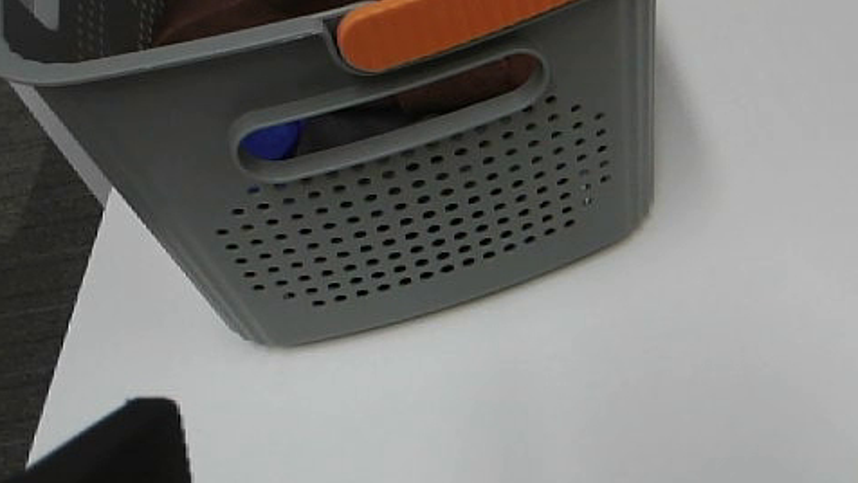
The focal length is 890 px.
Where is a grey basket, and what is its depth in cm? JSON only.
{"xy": [422, 218], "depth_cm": 38.5}
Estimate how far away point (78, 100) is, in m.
0.301
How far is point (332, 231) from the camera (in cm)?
37.7
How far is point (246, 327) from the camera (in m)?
0.423
